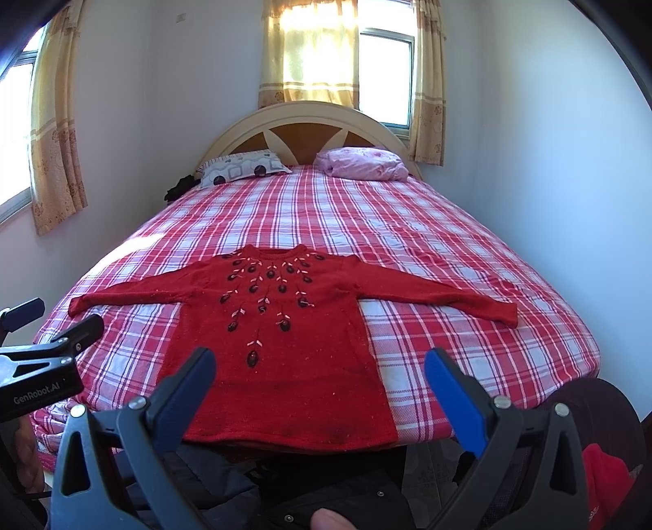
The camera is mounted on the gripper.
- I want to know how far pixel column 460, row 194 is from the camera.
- 6.7 ft or so.
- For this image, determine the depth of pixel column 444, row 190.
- 6.6 ft.
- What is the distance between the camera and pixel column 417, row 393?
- I'd say 1.0 ft.
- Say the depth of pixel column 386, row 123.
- Pixel column 386, row 123 sits about 5.8 ft away.
